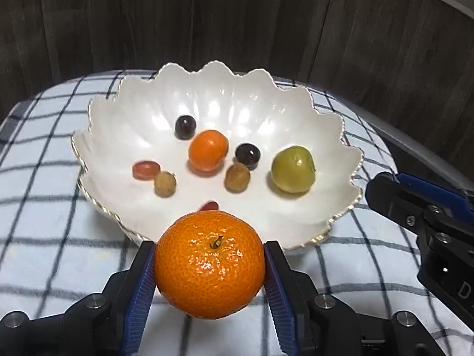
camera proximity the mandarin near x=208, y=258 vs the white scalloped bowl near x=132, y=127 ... mandarin
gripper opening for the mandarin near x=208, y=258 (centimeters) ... 4.1
